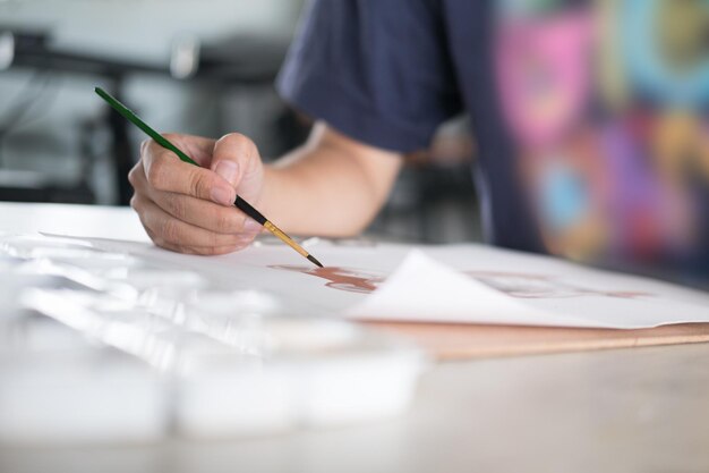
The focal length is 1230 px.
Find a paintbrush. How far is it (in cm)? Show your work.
Location: (189, 160)
Edges: (94, 87), (321, 267)
Span in pixels = √((321 - 94)² + (267 - 87)²) = 290 px
Physical span ≈ 17.5 cm
Distance from the camera = focal length × physical span / span in pixels = 1230 × 17.5 / 290 = 74.2 cm
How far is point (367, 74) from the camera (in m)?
1.091
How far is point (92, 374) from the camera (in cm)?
43.8
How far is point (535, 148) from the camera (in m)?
1.010
